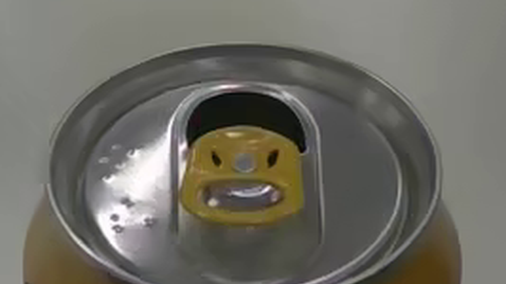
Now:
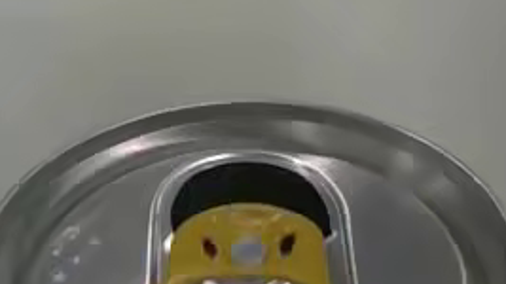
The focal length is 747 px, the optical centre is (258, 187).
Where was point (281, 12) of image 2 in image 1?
out of view
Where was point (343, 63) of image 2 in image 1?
[334, 15]
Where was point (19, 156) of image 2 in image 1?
[44, 95]
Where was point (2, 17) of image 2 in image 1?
out of view
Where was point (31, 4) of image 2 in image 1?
out of view
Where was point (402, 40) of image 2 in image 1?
out of view
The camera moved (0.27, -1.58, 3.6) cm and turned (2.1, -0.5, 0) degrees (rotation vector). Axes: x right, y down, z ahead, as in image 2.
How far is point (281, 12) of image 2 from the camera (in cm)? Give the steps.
In image 1: out of view, so can't triangulate
Depth ≈ 37.8 cm
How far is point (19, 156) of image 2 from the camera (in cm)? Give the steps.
In image 1: (44, 95)
Lens distortion: small
Without the rotation = (44, 95) rotated by (-2.1, 0.5, 0) degrees = (52, 123)
Parallax in x = 52 - 19 = 33 px
Pixels from centre = 52 - 258 = -206 px
Depth = (focal length · move right - pixels from centre · move ahead) / parallax = (747 · 0.27 - (-206) · 3.6) / 33 = (201.69 - (-741.6)) / 33 = 943.29 / 33 = 28.6 cm
